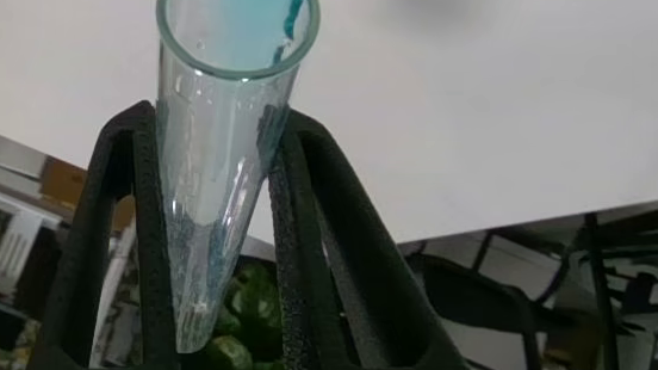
The surface at 629,156 appears at a camera distance of 0.29 meters.
Measured from the camera, the surface at 475,281 is 2.10 meters away.
Depth-wise, of the surface at 539,113 and the surface at 477,248, the nearer is the surface at 539,113.
From the look of it, the surface at 603,256 is 0.44 meters from the camera.
Along the camera's viewing axis, the surface at 10,304 is 2.73 meters out.
Along the camera's viewing axis, the surface at 22,216 is 2.84 meters out.
